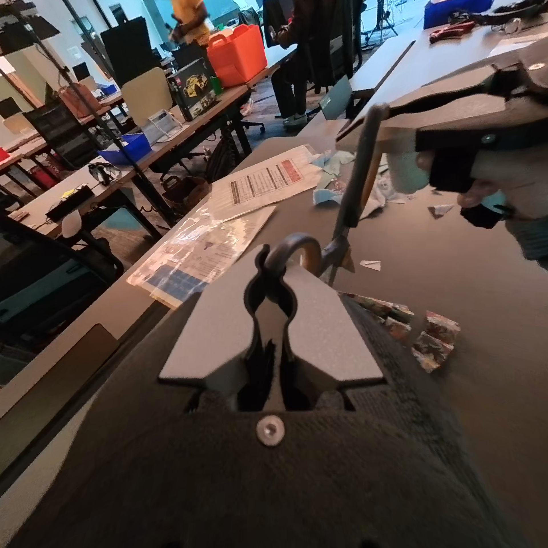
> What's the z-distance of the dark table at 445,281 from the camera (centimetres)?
29.8
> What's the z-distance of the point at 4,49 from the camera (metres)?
0.983
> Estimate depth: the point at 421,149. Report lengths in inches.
5.9
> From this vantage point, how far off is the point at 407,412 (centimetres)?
5.7
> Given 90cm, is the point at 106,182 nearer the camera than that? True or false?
false
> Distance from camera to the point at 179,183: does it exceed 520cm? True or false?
false
